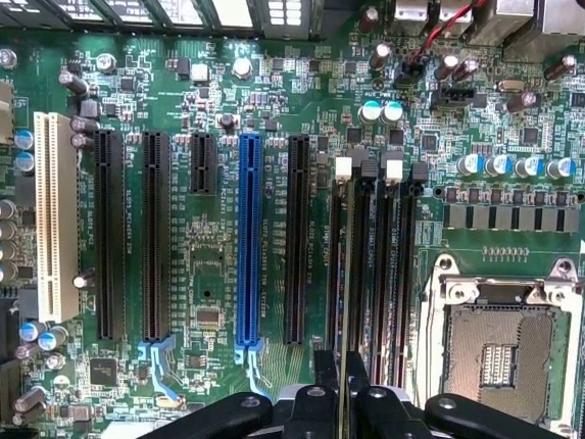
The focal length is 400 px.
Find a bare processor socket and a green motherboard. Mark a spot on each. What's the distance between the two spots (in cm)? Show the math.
Bare processor socket: at (502, 358), depth ≈ 18.6 cm
Green motherboard: at (205, 254), depth ≈ 18.0 cm
Offset across the image ≈ 14.5 cm
Depth offset = 18.6 - 18.0 = 0.6 cm
Distance = √(offset across the image² + depth offset²) = √(14.5² + 0.6²) = 14.5 cm
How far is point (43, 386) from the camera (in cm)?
18.3
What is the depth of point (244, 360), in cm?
18.5
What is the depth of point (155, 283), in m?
0.173
